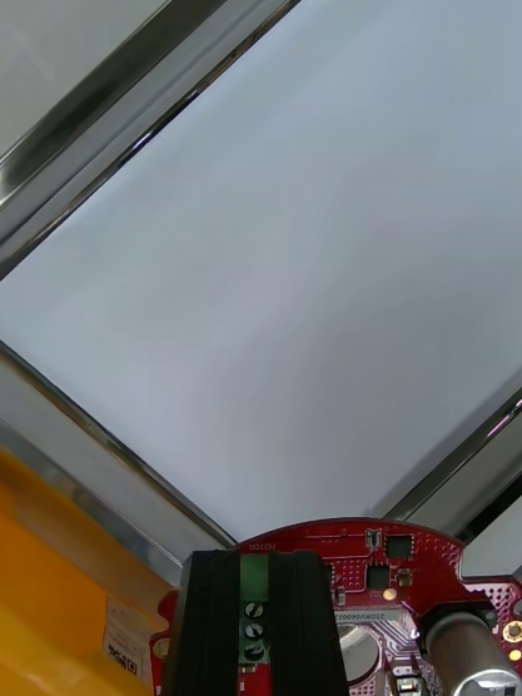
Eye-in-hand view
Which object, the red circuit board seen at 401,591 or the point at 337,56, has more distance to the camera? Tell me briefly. The point at 337,56 is more distant.
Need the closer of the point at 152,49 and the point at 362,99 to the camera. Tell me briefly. The nearer one is the point at 152,49.
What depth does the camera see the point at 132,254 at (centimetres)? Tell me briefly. I'd say 20.2 centimetres.
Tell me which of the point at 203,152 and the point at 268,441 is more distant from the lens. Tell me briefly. Looks like the point at 268,441.
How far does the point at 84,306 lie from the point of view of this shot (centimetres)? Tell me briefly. Roughly 20.3 centimetres from the viewpoint.
